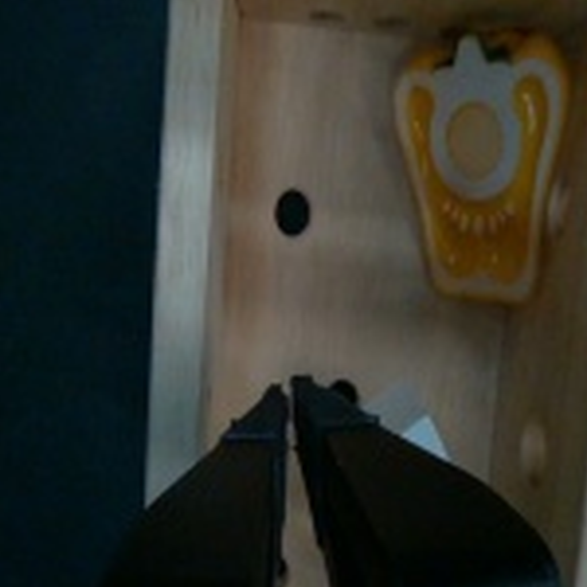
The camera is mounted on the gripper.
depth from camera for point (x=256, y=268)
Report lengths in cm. 20.5 cm
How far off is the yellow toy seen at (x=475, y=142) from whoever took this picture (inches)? 6.9 in
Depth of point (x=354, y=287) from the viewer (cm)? 20.6 cm
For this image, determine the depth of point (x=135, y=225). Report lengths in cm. 20.6 cm
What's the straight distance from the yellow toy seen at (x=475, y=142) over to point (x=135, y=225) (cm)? 11.1 cm
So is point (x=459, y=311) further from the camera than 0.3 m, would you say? no
